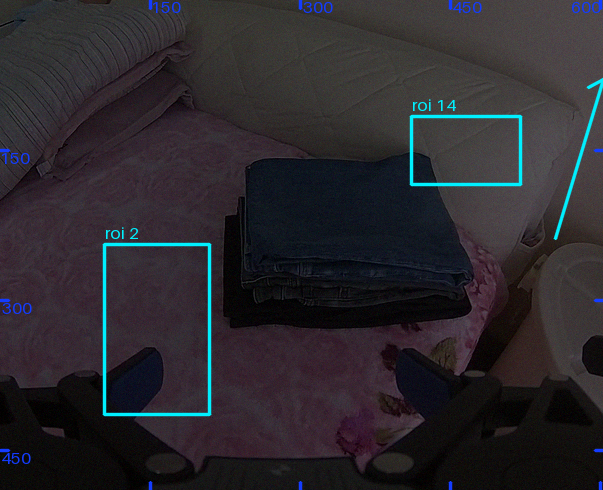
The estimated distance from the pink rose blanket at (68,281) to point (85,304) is sixty-six millimetres.
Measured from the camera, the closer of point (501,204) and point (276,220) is point (276,220).
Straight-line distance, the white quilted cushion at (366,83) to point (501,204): three hundred sixty-six millimetres.
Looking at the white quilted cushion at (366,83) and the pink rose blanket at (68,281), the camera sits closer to the pink rose blanket.
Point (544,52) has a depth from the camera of six hundred fifty-three millimetres.
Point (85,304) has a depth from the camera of five hundred forty-two millimetres.
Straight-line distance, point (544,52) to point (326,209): six hundred twenty-eight millimetres.
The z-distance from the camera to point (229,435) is four hundred twenty-six millimetres.
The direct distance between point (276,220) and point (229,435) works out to two hundred ninety-six millimetres.
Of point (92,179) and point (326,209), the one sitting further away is point (92,179).
